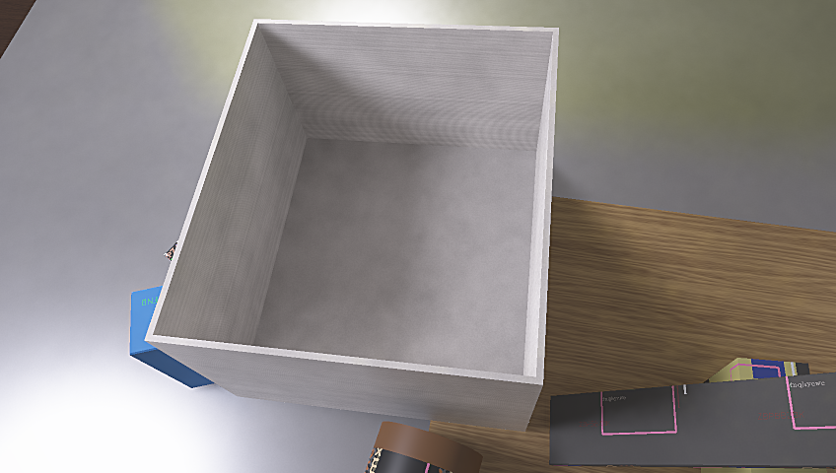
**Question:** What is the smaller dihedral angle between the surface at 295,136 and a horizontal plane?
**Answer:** ~90 deg

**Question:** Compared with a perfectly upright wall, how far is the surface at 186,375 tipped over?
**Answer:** ~0 deg

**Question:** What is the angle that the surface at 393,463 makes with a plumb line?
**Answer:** ~66 deg

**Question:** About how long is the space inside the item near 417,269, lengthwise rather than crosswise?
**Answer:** ~203mm

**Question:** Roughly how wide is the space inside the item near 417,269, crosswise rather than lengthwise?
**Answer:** ~181mm

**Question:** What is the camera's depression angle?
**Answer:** ~63 deg

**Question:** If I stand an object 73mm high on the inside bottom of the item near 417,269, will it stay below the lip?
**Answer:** yes

